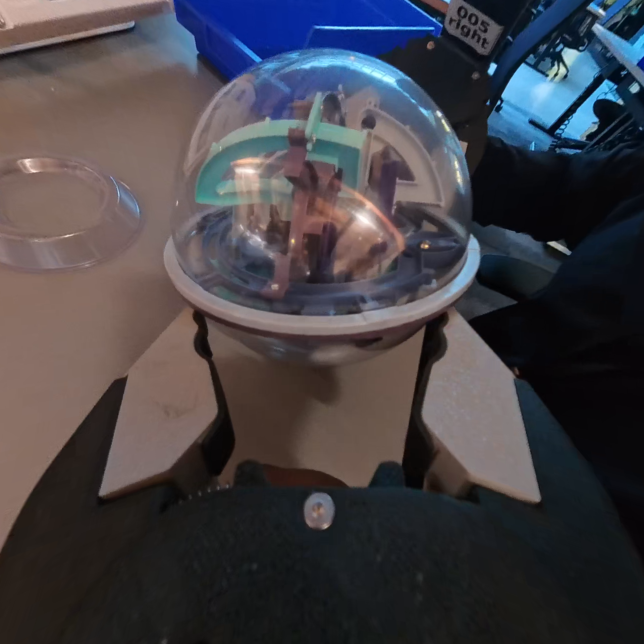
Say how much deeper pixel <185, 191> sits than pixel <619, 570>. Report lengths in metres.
approximately 0.065 meters

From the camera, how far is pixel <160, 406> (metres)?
approximately 0.074 meters

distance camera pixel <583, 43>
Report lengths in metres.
approximately 4.063 meters

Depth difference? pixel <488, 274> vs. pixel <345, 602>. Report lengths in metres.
approximately 0.406 meters

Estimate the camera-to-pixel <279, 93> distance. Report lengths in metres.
approximately 0.105 meters

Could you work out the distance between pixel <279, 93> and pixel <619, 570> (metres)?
approximately 0.159 meters

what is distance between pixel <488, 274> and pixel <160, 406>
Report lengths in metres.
approximately 0.500 meters

